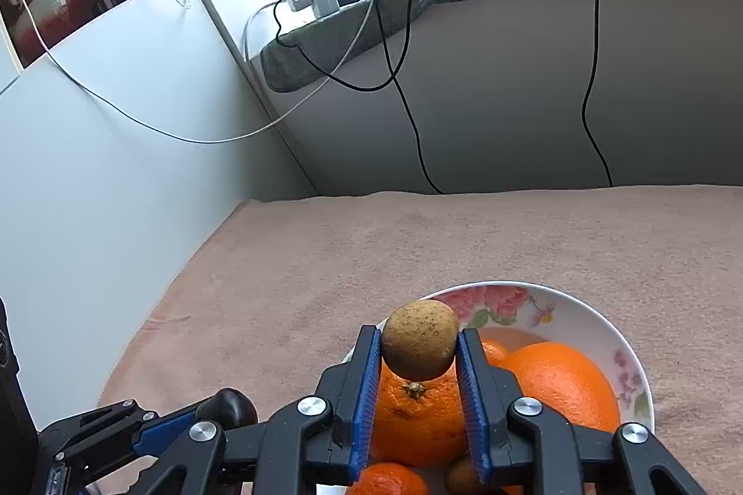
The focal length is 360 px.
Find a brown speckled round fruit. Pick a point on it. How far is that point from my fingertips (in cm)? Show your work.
Where the fingertips would meet: pixel (416, 345), depth ≈ 12.9 cm
Brown speckled round fruit: pixel (421, 339), depth ≈ 11.1 cm
Ahead = object depth - fingertip depth = 11.1 - 12.9 = -1.8 cm
Right of the fingertips ≈ 0.1 cm
Down from the fingertips ≈ -0.7 cm
Total distance = √(ahead² + right² + down²) = √((-1.8)² + 0.1² + (-0.7)²) = 1.9 cm
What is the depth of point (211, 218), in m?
0.486
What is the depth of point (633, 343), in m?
0.179
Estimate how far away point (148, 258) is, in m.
0.393
